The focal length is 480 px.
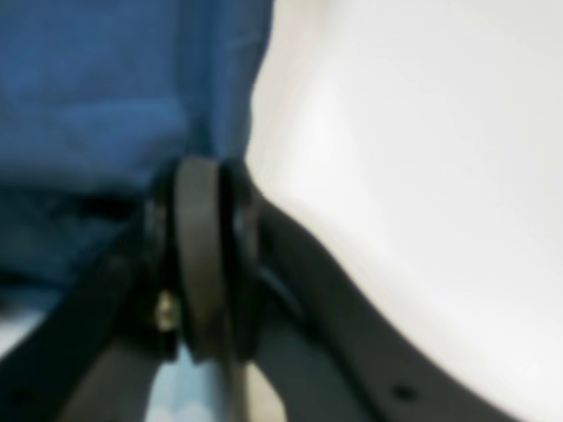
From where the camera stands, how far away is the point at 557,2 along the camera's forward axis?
0.436ft

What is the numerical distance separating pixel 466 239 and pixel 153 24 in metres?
0.093

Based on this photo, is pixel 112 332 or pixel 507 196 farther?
pixel 507 196

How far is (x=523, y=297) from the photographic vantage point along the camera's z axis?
11.7 centimetres

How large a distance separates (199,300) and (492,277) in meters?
0.069

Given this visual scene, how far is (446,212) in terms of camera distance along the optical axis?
0.390 feet

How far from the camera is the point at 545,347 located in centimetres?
11.5

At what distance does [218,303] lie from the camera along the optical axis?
0.311 feet

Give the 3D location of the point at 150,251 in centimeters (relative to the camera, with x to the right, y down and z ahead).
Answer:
(-2.5, 0.7, 8.6)

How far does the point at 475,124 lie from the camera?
0.407ft

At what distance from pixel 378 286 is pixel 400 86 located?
0.163ft

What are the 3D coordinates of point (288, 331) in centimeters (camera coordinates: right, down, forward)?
(0.1, 2.0, 8.0)

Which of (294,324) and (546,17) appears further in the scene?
(546,17)

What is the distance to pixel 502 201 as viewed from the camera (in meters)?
0.121

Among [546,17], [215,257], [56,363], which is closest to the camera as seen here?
[56,363]

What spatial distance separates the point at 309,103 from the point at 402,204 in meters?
0.033

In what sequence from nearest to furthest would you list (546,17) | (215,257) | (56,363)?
(56,363), (215,257), (546,17)

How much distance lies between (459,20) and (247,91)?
57 mm

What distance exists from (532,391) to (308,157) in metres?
0.073

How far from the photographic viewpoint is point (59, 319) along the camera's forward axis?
0.067 metres

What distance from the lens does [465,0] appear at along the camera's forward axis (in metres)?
0.130

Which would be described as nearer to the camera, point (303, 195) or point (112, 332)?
point (112, 332)

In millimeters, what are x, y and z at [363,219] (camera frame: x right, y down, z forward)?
(19, 2, 116)
